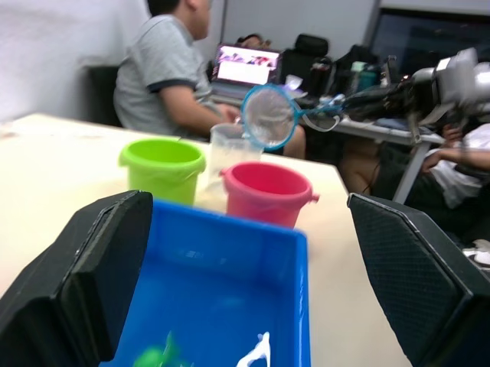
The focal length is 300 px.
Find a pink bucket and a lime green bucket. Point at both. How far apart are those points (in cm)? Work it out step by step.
Pink bucket: at (257, 195), depth: about 35.3 cm
Lime green bucket: at (165, 167), depth: about 38.7 cm
Gap in the image plane: about 12.1 cm
Depth gap = 38.7 - 35.3 = 3.4 cm
Total distance = sqrt(gap in the image plane^2 + depth gap^2) = sqrt(12.1^2 + 3.4^2) = 12.6 cm
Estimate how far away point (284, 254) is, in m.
0.306
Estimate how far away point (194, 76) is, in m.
0.948
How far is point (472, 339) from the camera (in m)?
0.055
